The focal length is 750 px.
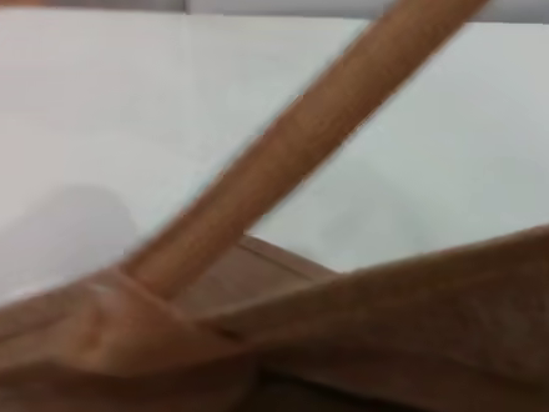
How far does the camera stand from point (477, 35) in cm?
71.7

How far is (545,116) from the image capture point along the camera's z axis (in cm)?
59.5

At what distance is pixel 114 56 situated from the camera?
2.016 ft

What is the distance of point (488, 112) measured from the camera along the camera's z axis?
0.594 m

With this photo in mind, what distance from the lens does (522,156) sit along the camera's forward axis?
0.541 metres

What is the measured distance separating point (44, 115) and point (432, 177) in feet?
0.888

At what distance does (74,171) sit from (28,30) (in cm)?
21.2

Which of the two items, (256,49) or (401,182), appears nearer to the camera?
(401,182)

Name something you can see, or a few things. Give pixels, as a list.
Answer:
- strap (341, 106)

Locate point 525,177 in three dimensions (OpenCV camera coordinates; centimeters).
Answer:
(17.4, -1.9, 51.7)

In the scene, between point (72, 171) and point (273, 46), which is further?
point (273, 46)

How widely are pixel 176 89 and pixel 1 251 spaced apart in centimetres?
21.2

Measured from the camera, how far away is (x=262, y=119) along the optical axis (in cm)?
55.5

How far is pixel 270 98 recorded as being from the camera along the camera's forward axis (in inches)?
22.92

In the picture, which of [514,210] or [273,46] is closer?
[514,210]

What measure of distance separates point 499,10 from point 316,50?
0.799 ft

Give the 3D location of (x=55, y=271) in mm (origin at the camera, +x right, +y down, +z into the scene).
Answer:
(-115, 35, 408)

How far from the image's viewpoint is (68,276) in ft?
1.334
